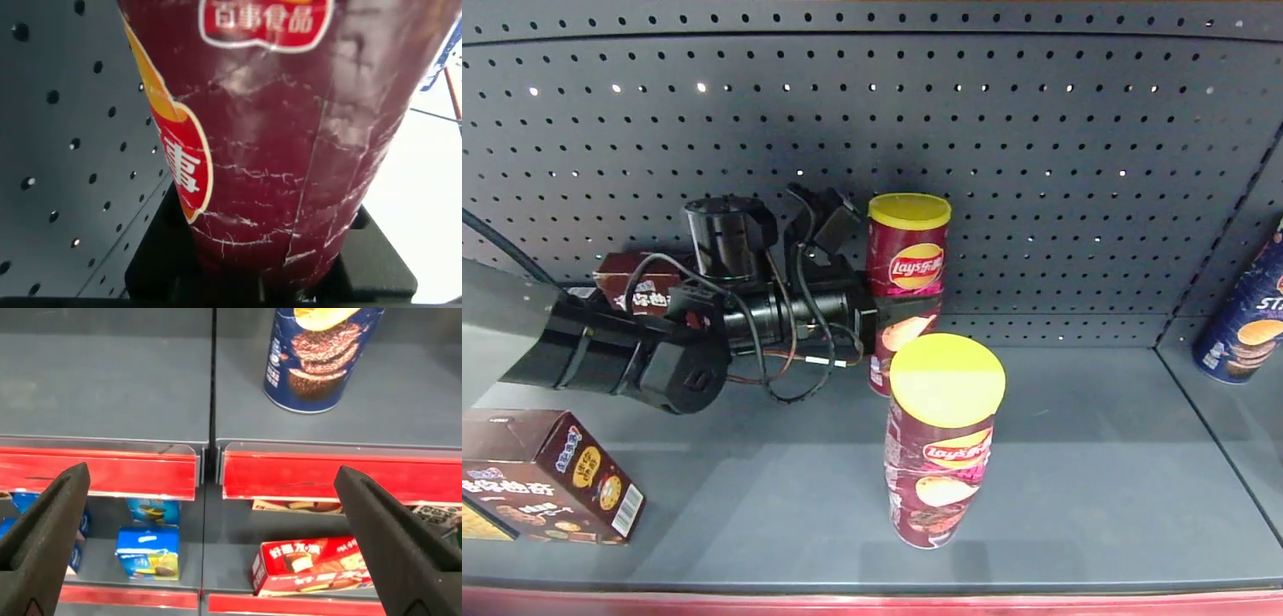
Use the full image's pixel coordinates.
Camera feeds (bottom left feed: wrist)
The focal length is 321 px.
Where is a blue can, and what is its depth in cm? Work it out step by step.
Position in the image: (317, 357)
Edges: (268, 349), (356, 363)
Size in the image = sqrt((356 - 268)^2 + (363 - 349)^2) = 89 px
True size ≈ 6.4 cm
Depth = focal length * true size / size in the image = 321 * 6.4 / 89 = 23.1 cm
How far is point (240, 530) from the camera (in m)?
0.645
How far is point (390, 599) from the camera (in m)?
0.092
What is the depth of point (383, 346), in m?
0.313
